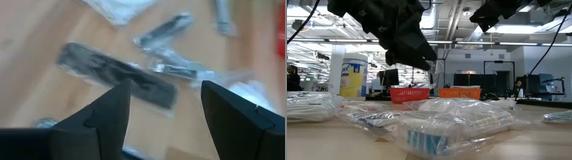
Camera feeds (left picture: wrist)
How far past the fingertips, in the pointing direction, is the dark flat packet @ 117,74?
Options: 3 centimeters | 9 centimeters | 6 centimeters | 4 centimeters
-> 9 centimeters
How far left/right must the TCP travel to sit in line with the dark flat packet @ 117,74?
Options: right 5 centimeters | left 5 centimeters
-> left 5 centimeters
